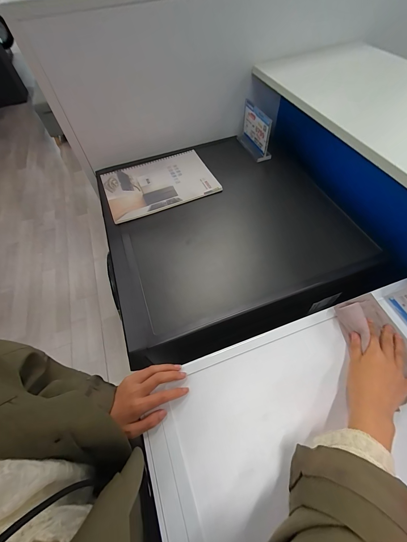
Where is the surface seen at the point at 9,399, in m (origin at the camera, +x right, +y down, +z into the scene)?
(-0.190, 0.127, 0.231)

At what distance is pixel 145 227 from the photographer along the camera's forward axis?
607 millimetres

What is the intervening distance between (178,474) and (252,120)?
33.00 inches

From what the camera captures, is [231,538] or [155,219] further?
[155,219]

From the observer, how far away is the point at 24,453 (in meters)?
0.214

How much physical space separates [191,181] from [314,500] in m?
0.659

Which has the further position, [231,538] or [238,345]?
[238,345]

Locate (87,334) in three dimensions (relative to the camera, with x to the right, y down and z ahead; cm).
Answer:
(-76.3, 42.0, 154.7)

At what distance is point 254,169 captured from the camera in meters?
0.687

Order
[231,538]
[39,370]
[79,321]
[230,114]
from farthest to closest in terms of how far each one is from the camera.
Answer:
[79,321] > [230,114] > [39,370] > [231,538]

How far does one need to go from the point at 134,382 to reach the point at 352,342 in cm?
35.6

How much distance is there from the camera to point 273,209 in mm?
660

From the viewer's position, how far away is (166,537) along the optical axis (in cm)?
29.1

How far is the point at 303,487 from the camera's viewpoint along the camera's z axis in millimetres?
256

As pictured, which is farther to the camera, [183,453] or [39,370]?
[39,370]

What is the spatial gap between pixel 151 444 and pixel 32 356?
225 millimetres

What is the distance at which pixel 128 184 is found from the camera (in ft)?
2.176

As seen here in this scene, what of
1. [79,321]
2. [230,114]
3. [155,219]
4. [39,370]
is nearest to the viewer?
[39,370]

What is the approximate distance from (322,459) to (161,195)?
0.611 m

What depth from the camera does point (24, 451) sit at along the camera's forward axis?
0.215 meters

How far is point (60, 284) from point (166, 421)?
1.904 metres

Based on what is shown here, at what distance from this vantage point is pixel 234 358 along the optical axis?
0.398 metres

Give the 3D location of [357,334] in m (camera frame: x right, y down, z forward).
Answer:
(0.253, 0.104, 0.386)
